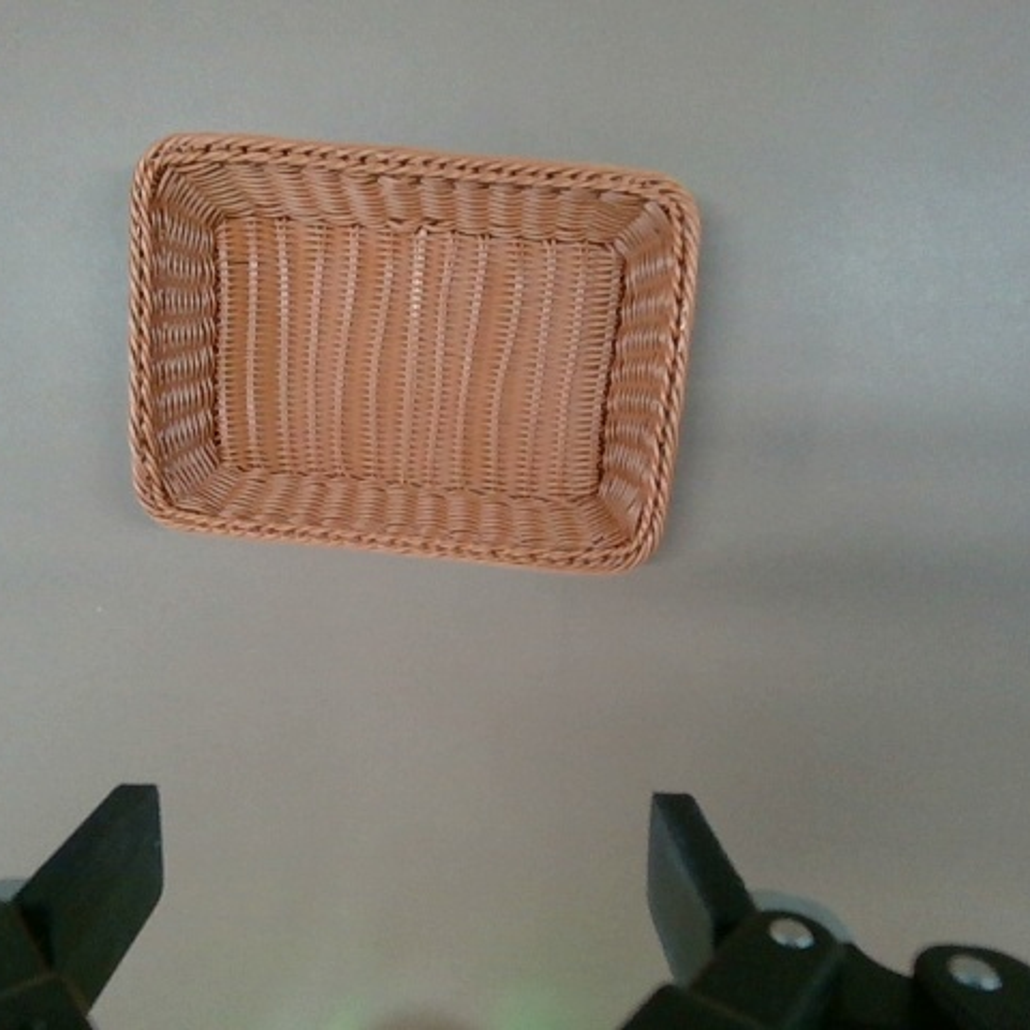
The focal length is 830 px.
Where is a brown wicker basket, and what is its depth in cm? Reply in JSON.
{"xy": [413, 342], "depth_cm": 56.7}
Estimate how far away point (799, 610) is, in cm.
59.5
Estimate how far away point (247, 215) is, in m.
0.553
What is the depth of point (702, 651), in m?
0.605
